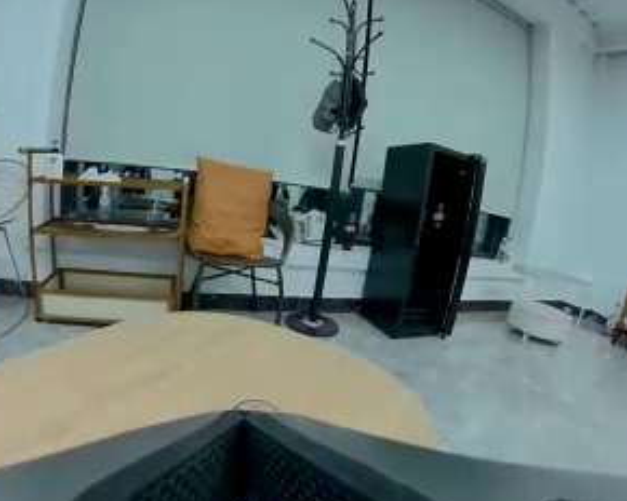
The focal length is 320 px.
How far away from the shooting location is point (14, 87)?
41.62 inches

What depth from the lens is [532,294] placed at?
2833 mm

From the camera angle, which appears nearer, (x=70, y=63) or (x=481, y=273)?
(x=70, y=63)

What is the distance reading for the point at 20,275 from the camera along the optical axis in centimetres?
122.7

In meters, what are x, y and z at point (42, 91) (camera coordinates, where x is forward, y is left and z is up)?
(1.124, 1.248, 0.781)

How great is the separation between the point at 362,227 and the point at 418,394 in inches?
45.50

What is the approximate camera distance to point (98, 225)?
1.32m

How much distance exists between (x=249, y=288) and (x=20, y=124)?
1484 millimetres

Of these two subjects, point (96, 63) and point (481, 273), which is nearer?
point (96, 63)

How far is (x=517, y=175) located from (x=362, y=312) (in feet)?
6.52

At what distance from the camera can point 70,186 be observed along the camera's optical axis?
4.905 ft

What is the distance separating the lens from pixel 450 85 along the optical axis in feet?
7.46

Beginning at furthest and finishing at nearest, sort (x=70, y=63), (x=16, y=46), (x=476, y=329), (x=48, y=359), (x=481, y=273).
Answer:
(x=481, y=273) → (x=476, y=329) → (x=70, y=63) → (x=16, y=46) → (x=48, y=359)

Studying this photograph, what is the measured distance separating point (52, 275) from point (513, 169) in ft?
11.31

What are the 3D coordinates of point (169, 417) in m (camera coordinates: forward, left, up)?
(0.295, 0.144, -0.177)

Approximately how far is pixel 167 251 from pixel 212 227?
1.238 feet

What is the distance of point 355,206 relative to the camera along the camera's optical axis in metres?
2.12

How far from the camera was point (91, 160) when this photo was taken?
4.759 ft

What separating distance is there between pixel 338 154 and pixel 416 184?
433 mm

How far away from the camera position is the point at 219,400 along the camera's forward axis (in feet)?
1.13

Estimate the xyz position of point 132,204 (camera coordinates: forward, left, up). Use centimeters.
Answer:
(161.7, 99.0, 26.5)

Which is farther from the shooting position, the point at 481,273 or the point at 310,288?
the point at 481,273

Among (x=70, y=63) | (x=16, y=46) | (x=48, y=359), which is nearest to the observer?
(x=48, y=359)
